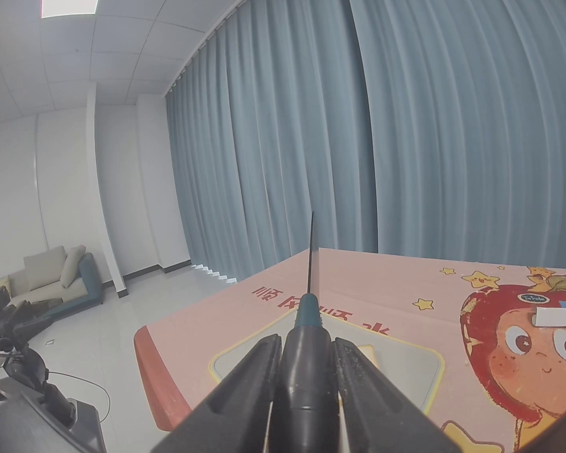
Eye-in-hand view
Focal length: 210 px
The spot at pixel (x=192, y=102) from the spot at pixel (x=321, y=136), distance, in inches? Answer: 78.2
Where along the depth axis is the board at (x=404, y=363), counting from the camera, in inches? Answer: 7.4
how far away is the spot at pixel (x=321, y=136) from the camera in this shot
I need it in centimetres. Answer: 116.2
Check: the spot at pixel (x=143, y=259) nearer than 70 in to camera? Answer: no
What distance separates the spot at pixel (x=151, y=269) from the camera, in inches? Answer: 122.5
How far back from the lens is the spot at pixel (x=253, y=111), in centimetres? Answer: 152.9
